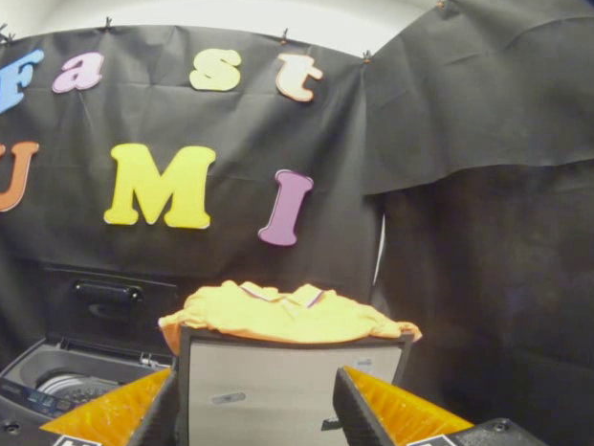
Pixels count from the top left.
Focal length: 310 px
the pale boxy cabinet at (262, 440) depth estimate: 17.0 inches
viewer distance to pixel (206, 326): 15.7 inches
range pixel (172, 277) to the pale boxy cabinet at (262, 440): 27.6 inches
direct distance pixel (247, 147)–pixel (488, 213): 31.1 inches
